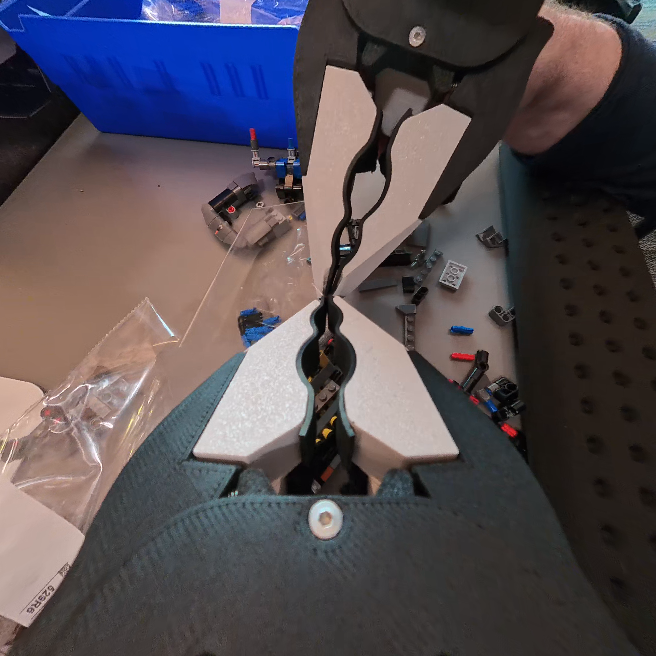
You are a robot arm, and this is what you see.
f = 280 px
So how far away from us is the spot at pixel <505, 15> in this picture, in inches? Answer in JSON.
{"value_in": 3.7}
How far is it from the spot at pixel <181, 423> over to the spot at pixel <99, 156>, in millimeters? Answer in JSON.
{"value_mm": 399}
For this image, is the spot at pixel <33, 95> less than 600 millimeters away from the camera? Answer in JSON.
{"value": true}
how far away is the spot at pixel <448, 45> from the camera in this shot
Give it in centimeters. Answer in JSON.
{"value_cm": 10.0}
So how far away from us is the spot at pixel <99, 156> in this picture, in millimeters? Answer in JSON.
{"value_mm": 316}
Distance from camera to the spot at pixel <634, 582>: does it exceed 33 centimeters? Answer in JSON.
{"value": false}
